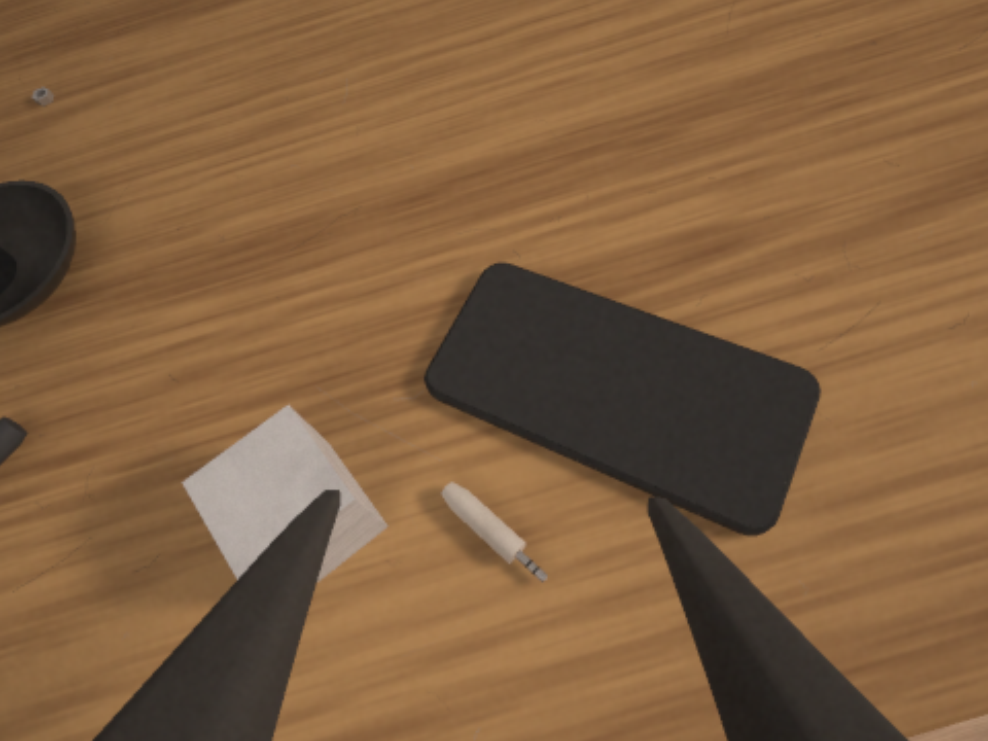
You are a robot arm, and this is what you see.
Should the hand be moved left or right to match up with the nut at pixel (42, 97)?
left

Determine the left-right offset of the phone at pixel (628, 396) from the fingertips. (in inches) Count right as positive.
2.3

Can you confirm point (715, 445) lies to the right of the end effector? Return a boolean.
true

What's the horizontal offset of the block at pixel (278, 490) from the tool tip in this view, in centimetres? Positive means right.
-7.2

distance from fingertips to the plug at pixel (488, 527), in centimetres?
10.8

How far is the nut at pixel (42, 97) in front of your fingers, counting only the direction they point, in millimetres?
305

